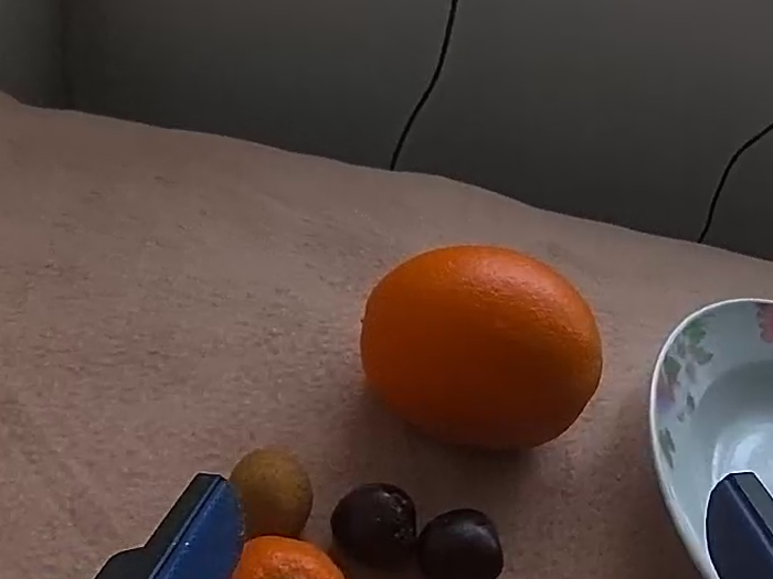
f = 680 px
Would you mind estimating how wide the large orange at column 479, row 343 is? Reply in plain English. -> The estimated width of the large orange at column 479, row 343 is 0.073 meters.
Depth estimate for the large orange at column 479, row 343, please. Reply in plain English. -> The depth of the large orange at column 479, row 343 is 0.191 meters.
